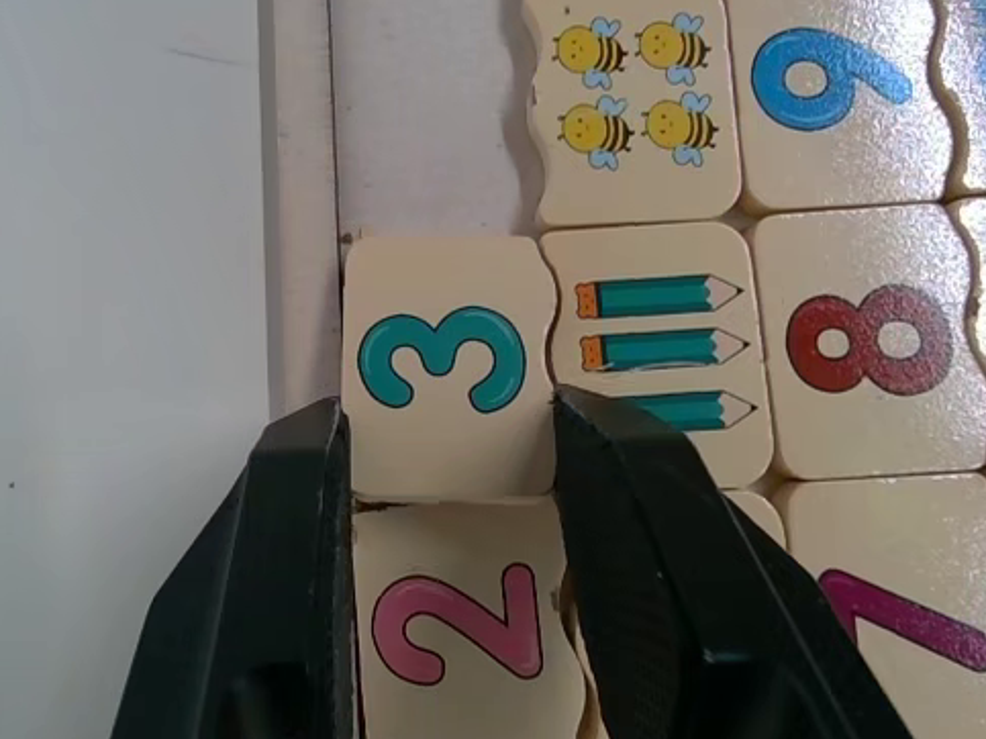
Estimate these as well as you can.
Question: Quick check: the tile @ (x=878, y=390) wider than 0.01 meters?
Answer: Yes.

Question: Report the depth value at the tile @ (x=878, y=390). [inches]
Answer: ~4.1 inches.

